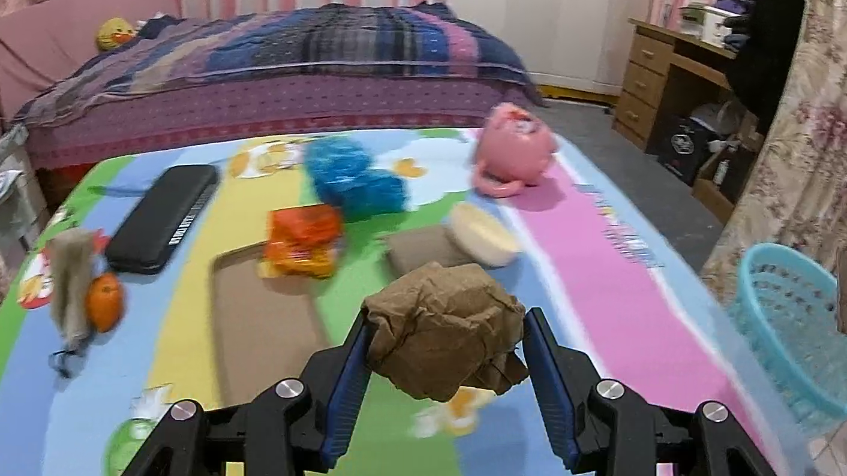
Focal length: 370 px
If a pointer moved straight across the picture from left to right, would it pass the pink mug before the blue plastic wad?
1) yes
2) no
2
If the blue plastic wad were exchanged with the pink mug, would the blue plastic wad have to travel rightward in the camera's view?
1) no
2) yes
2
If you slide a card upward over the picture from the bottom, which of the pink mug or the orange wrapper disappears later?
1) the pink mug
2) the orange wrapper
1
